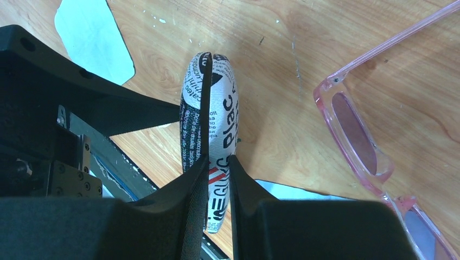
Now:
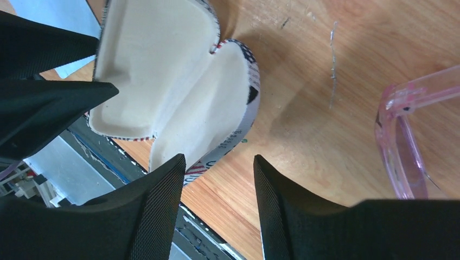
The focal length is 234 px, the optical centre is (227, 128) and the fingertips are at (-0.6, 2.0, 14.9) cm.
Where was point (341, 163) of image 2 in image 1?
[314, 149]
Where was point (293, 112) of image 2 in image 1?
[274, 109]
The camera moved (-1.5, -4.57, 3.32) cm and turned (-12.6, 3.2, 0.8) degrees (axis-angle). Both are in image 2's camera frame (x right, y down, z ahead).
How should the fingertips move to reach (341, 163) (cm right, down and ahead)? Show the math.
Same point in image 1: (314, 149)
Lens distortion: small
With the camera's turn undone = (314, 149) rotated by (12.6, -3.2, -0.8) degrees = (300, 96)
Parallax in y = 96 - 163 = -67 px
Pixels from centre = 96 - 128 = -32 px
Depth = (focal length * move down - pixels from centre * move ahead) / parallax = (234 * (-4.57) - (-32) * 3.32) / (-67) = (-1069.38 - (-106.24)) / (-67) = -963.14 / (-67) = 14.4 cm
Right of the camera = (x - centre x) * depth / focal length = (341 - 227) * 14.4 / 234 = 7.0 cm
Down from the camera = (y - centre y) * depth / focal length = (163 - 128) * 14.4 / 234 = 2.2 cm
Offset = (right, down, depth) - fingertips = (7.0, 2.2, 14.4) - (-0.6, 2.0, 14.9) = (7.6, 0.2, -0.5) cm
Between the fingers? no
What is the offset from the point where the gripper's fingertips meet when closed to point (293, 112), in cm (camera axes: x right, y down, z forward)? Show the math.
Same point in image 1: (274, 109)
Lens distortion: small
With the camera's turn undone = (274, 109) rotated by (12.6, -3.2, -0.8) degrees = (262, 55)
Parallax in y = 55 - 112 = -57 px
Pixels from centre = 55 - 128 = -73 px
Depth = (focal length * move down - pixels from centre * move ahead) / parallax = (234 * (-4.57) - (-73) * 3.32) / (-57) = (-1069.38 - (-242.36)) / (-57) = -827.02 / (-57) = 14.5 cm
Right of the camera = (x - centre x) * depth / focal length = (293 - 227) * 14.5 / 234 = 4.1 cm
Down from the camera = (y - centre y) * depth / focal length = (112 - 128) * 14.5 / 234 = -1.0 cm
Offset = (right, down, depth) - fingertips = (4.1, -1.0, 14.5) - (-0.6, 2.0, 14.9) = (4.7, -3.0, -0.4) cm
Between the fingers? no
